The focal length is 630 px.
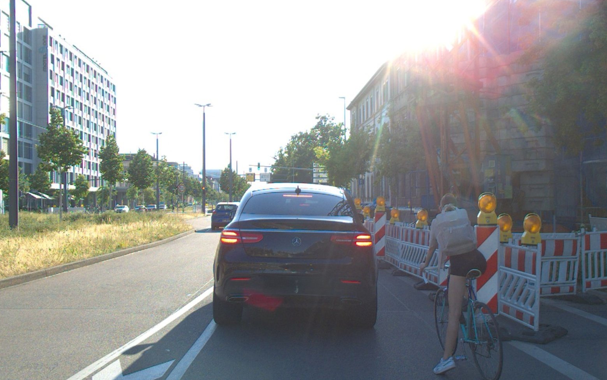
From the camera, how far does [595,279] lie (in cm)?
1031

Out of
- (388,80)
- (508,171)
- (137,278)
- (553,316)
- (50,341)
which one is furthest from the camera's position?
(388,80)

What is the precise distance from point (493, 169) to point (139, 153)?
130ft

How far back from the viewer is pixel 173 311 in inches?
340

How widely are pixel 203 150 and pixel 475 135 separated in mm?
58714

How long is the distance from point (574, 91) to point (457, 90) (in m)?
3.45

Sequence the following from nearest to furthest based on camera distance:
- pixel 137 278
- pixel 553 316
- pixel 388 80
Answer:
pixel 553 316 < pixel 137 278 < pixel 388 80

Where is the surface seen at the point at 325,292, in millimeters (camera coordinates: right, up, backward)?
(245, -1077, -6933)

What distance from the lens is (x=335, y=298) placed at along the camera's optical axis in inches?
269

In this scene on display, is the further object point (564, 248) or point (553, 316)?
point (564, 248)

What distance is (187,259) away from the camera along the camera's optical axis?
16.2 metres

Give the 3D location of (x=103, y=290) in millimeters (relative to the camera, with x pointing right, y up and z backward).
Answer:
(-3368, -1603, -10624)

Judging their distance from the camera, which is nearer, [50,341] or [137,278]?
[50,341]

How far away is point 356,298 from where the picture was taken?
7.02 m

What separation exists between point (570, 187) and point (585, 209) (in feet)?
3.08

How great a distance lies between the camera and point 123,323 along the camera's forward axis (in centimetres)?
780

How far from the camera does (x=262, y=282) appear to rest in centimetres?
693

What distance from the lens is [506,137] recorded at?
16.8m

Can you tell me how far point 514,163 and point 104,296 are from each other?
36.5ft

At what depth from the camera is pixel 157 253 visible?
18.1m

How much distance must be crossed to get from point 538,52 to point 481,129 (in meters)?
3.22

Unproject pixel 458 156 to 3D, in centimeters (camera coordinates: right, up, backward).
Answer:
(397, 80, -1605)

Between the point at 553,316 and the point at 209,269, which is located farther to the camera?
the point at 209,269
